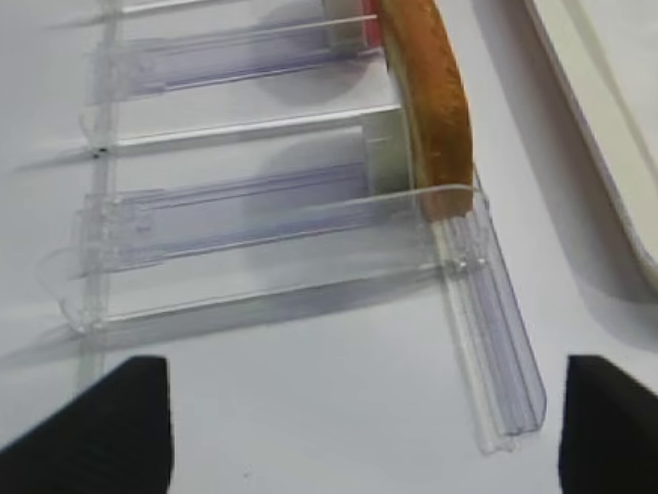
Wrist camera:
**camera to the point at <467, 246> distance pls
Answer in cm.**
The depth is 32.8 cm.

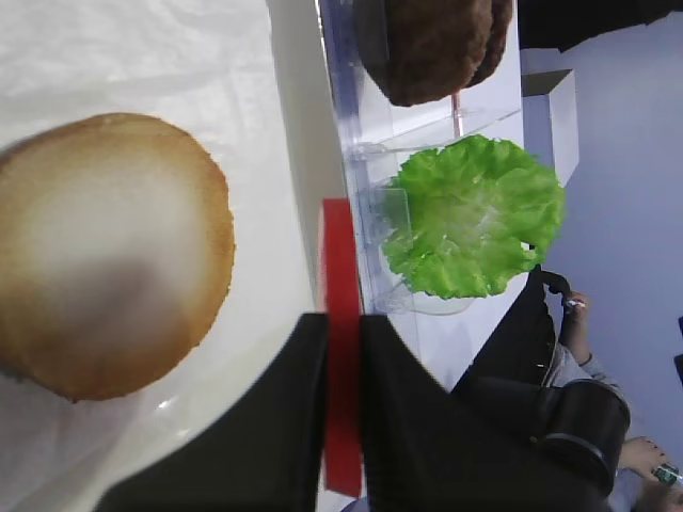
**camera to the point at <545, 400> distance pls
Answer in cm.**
The depth is 46.9 cm.

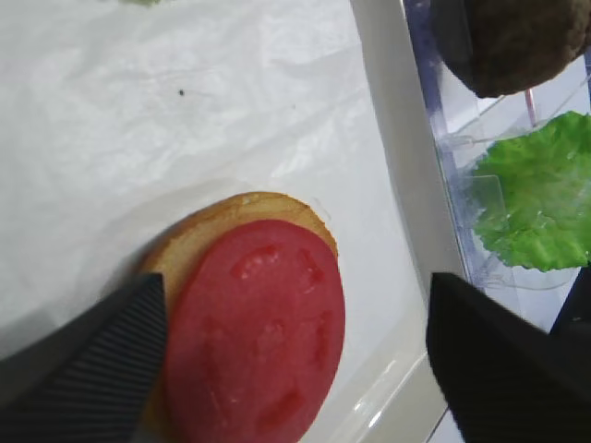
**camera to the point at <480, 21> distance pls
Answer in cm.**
The depth is 25.6 cm.

